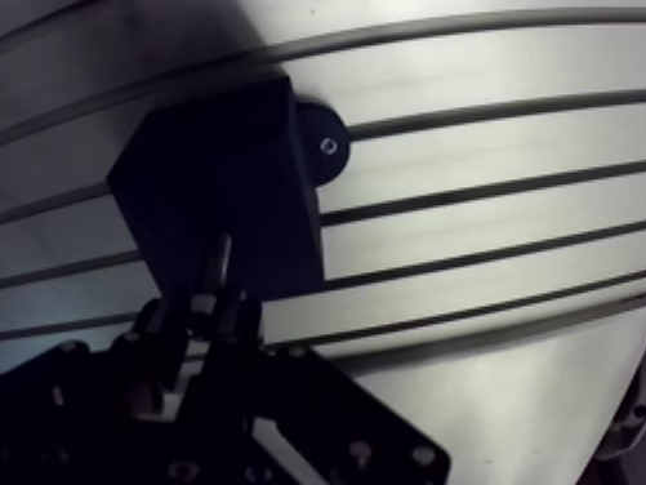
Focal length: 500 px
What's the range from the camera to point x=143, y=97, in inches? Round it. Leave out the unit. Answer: 9
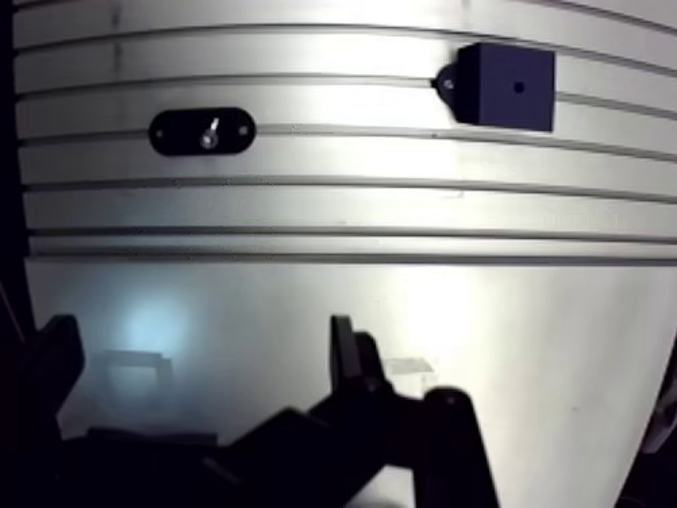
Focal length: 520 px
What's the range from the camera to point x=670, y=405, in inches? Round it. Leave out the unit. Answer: 24
